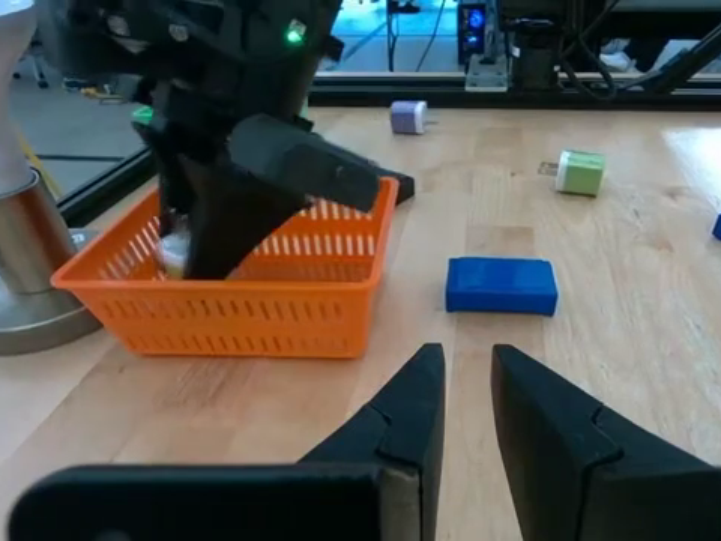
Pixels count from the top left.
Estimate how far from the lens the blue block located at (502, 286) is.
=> around 0.275m
